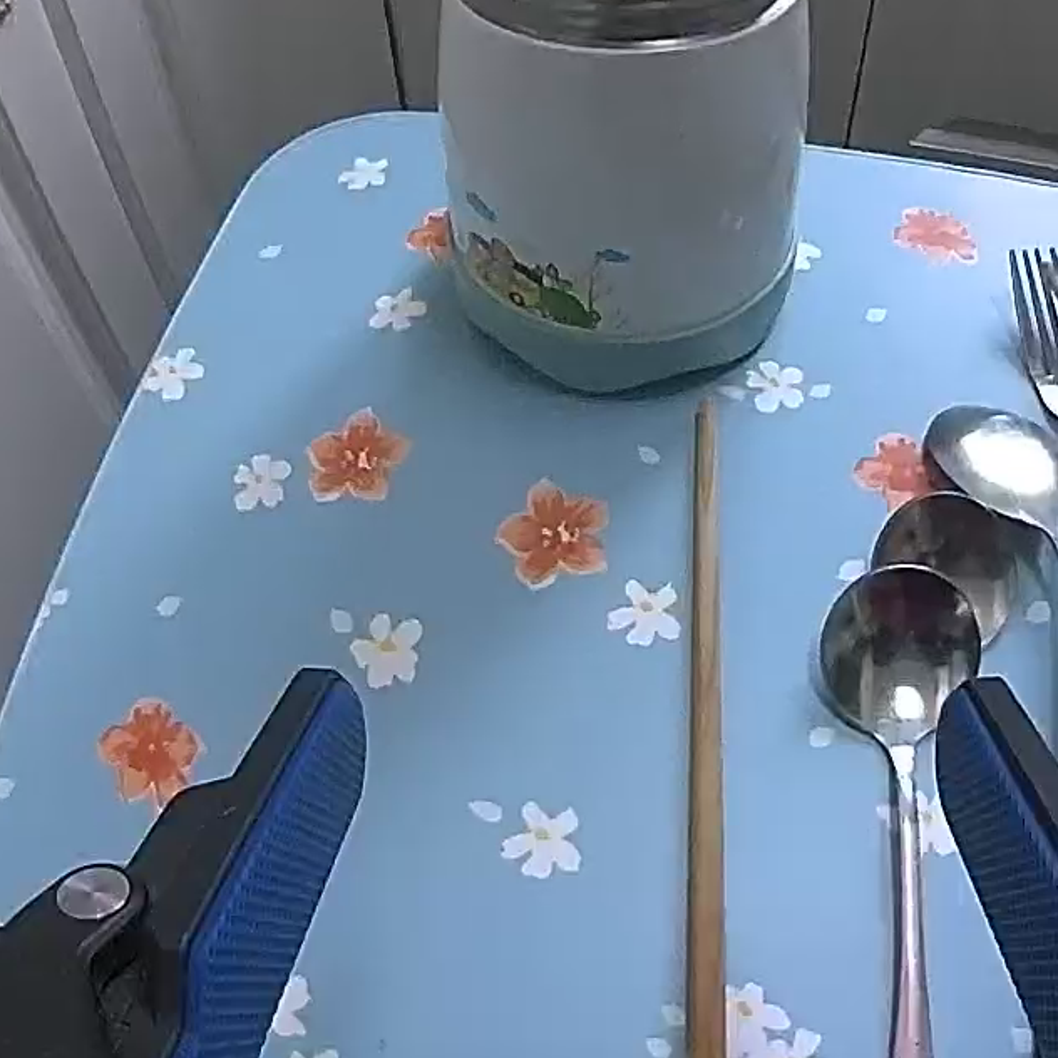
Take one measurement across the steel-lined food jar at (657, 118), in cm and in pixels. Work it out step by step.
Real size ≈ 9.2 cm
Edge pixels: (441, 118), (804, 118)
Apparent size = 804 − 441 = 363 px
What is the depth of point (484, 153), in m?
0.246
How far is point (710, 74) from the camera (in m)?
0.223
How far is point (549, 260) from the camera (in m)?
0.261
